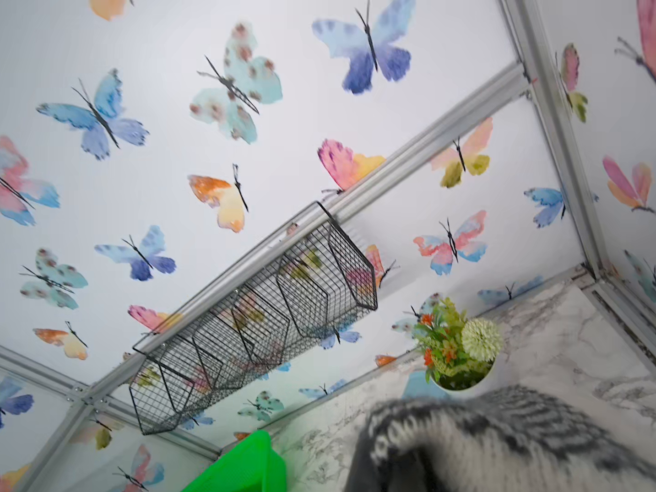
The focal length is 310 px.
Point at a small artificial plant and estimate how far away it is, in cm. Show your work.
Position in the image: (462, 344)
Edge pixels: (434, 379), (467, 320)
Size in the image = sqrt((467 - 434)**2 + (379 - 320)**2) = 68 px
Real size ~ 10.4 cm
Depth = focal length * real size / size in the image = 310 * 10.4 / 68 = 47.4 cm
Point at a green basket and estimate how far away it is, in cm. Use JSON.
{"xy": [245, 477], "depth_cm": 80.2}
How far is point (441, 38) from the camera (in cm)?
42.7
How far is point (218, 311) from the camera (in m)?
0.656
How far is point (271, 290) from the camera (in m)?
0.648
